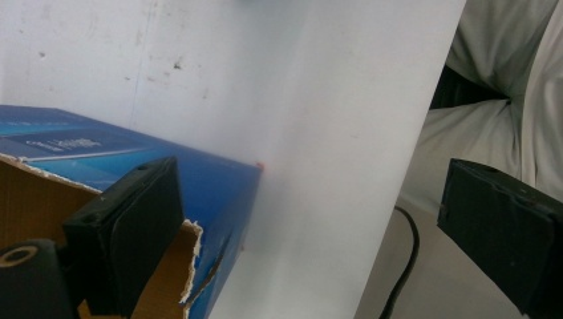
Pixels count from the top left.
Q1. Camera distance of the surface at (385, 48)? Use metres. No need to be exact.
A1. Looks like 0.28 m.

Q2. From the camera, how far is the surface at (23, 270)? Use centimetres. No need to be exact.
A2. Roughly 5 cm from the viewpoint.

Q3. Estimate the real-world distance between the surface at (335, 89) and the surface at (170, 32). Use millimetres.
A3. roughly 179 mm

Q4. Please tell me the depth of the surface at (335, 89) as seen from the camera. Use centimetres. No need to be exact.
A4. About 29 cm from the camera.

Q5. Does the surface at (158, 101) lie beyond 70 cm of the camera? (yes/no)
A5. No.

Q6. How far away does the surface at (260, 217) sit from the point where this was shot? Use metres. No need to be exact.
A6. 0.31 m.

